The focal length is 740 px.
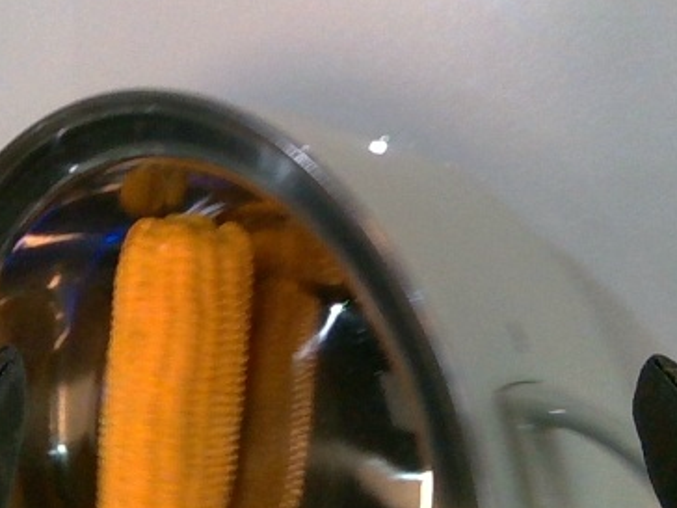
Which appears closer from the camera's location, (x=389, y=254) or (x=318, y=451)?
(x=389, y=254)

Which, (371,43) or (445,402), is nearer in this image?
(445,402)

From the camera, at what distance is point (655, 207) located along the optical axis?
0.887ft

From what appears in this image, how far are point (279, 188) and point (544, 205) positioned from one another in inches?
5.39

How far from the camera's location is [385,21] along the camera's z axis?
0.331 meters

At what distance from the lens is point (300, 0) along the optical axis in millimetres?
356

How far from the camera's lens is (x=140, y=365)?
0.259 m

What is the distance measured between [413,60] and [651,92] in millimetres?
97

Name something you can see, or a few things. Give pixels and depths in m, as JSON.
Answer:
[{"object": "corn", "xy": [172, 408], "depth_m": 0.263}]

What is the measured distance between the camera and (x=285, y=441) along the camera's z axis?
0.960ft

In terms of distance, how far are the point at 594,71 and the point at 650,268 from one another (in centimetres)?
7.6

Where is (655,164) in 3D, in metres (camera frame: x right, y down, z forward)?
(0.112, -0.032, 0.271)

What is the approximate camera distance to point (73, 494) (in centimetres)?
32.1

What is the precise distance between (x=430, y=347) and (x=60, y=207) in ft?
0.517

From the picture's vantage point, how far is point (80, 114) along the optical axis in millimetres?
227

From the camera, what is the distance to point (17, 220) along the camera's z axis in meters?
0.256

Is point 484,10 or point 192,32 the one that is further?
point 192,32

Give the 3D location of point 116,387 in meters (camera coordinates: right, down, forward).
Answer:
(-0.080, 0.048, 0.264)
